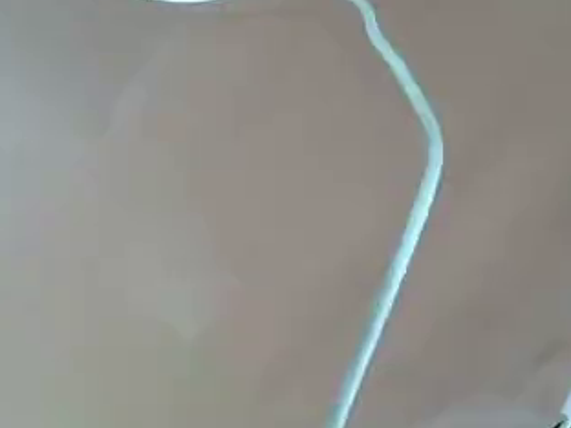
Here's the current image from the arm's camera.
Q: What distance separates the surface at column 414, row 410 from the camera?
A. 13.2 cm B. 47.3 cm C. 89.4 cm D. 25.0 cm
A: B. 47.3 cm
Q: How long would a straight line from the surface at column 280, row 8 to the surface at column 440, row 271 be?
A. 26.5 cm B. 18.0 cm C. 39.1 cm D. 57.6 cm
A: B. 18.0 cm
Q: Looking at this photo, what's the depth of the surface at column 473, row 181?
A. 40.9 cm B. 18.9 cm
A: A. 40.9 cm
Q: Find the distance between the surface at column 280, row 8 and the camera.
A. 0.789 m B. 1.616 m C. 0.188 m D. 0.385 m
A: D. 0.385 m
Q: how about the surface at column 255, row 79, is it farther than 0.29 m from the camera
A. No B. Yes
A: B. Yes
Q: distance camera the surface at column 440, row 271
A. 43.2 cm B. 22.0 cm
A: A. 43.2 cm
